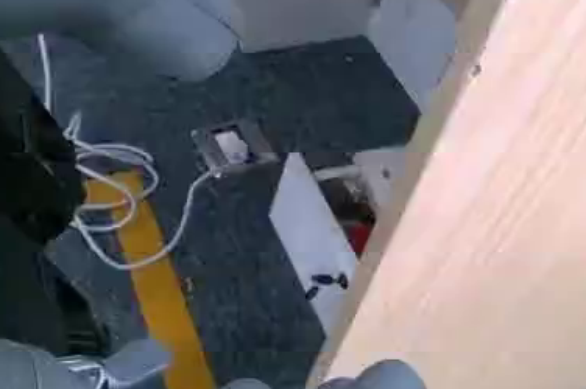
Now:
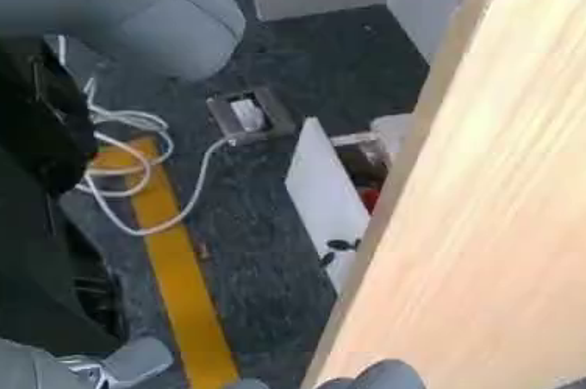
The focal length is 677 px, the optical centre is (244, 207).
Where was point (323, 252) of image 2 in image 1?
[307, 286]
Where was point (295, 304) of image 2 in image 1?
[281, 336]
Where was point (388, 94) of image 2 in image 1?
[370, 127]
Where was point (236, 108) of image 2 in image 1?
[220, 140]
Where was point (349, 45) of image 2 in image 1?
[331, 77]
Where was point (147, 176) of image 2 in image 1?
[132, 210]
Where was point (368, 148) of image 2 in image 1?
[351, 182]
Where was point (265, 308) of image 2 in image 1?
[251, 342]
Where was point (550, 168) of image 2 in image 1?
[527, 225]
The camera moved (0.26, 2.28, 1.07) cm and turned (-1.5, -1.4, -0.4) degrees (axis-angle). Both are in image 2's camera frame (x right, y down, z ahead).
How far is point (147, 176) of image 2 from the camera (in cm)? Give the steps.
In image 1: (132, 210)
Lens distortion: small
With the camera's turn undone = (132, 210) rotated by (1.5, 1.4, 0.4) degrees = (149, 192)
Disparity in y = 192 - 176 = 16 px
Pixels from centre = 192 - 207 = -15 px
Depth = (focal length · move down - pixels from centre · move ahead) / disparity = (677 · 2.28 - (-15) · 1.07) / 16 = (1543.56 - (-16.05)) / 16 = 1559.61 / 16 = 97.5 cm
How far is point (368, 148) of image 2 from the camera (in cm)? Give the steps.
In image 1: (351, 182)
Lens distortion: small
With the camera's turn undone = (351, 182) rotated by (1.5, 1.4, 0.4) degrees = (368, 165)
Disparity in y = 165 - 148 = 17 px
Pixels from centre = 165 - 207 = -42 px
Depth = (focal length · move down - pixels from centre · move ahead) / disparity = (677 · 2.28 - (-42) · 1.07) / 17 = (1543.56 - (-44.94)) / 17 = 1588.5 / 17 = 93.4 cm
